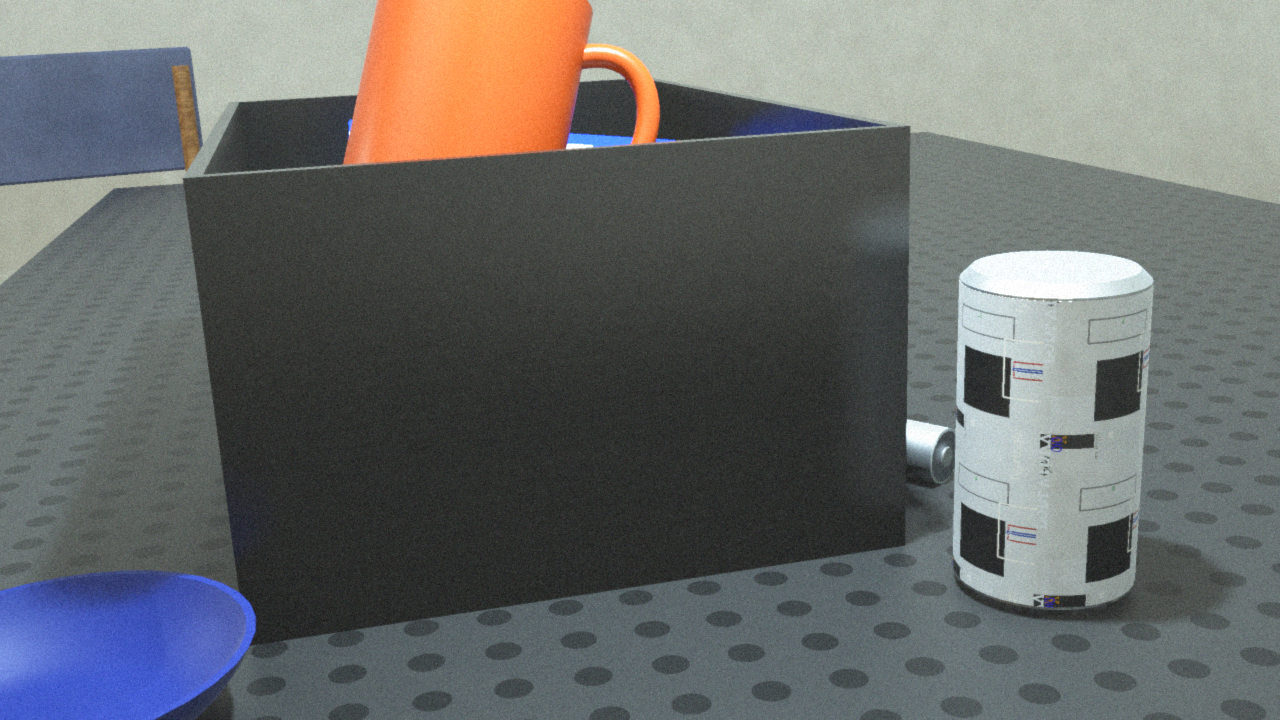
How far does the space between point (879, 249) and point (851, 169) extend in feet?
0.110

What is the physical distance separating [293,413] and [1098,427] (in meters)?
0.279

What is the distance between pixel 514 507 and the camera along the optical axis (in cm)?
48.9

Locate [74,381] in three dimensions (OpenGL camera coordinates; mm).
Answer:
(-360, -14, -834)

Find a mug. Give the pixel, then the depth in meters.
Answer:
[481, 79], 0.508 meters

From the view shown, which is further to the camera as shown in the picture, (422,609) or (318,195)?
(422,609)

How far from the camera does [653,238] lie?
47.6 cm

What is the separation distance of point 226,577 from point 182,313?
525mm

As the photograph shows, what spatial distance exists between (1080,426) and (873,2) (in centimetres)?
378.0

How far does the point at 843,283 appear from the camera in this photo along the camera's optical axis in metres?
0.500

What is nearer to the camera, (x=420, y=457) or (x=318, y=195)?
(x=318, y=195)

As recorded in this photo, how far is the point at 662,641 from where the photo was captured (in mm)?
466

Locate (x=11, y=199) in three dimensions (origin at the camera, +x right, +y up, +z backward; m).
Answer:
(-1.509, 0.385, -3.149)

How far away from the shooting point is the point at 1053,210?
1289 millimetres

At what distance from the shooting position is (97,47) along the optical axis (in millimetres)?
3152

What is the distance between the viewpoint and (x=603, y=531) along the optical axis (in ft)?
1.642

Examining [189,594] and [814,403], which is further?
[814,403]

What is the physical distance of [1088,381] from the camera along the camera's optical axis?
0.445m
